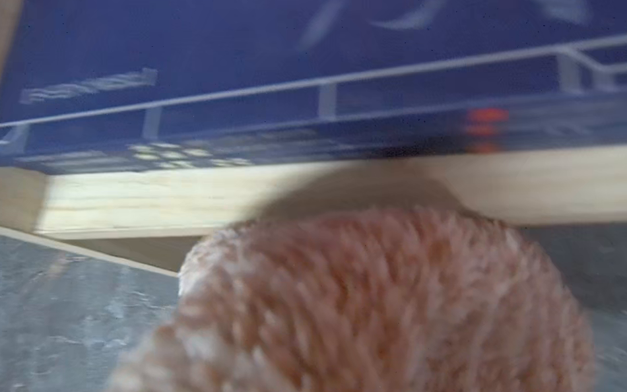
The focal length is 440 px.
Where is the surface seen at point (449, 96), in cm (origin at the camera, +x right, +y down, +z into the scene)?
(2.8, -1.9, 8.9)

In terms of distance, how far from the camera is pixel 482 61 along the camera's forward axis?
0.291 ft

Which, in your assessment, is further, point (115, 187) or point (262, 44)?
point (115, 187)

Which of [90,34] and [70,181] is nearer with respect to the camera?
[90,34]

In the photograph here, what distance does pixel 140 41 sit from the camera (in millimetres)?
128

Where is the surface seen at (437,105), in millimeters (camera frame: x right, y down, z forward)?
(26, -18, 90)

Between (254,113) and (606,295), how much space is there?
7.09 inches

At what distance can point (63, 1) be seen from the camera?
0.477 feet

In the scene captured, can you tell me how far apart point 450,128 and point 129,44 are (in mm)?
94

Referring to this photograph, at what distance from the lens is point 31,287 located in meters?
0.328

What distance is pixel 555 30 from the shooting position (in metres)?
0.084

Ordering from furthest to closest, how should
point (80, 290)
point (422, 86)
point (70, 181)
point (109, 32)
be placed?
point (80, 290)
point (70, 181)
point (109, 32)
point (422, 86)

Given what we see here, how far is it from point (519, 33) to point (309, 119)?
4.7 centimetres

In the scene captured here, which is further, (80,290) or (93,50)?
(80,290)

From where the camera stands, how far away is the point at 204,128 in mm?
111

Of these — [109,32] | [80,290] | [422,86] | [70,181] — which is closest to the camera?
[422,86]

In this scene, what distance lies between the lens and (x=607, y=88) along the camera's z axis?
7.9cm

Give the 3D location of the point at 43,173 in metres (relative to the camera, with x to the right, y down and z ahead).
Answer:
(-0.095, -0.008, 0.161)

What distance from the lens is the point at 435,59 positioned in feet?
0.304

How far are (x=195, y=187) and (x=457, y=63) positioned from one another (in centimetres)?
8.5

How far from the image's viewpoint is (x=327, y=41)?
0.342ft

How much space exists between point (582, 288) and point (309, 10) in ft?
0.572

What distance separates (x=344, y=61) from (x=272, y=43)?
0.021 meters
